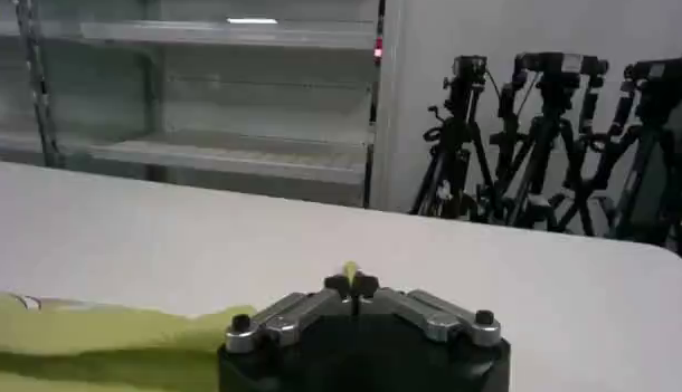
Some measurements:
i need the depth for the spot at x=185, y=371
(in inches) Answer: 10.3
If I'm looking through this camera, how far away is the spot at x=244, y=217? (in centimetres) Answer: 53.8
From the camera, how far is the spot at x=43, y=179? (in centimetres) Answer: 66.5
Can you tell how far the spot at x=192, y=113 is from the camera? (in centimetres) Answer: 149.6
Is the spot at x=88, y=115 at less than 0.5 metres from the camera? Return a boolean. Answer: False
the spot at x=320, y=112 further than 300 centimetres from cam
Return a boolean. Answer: False
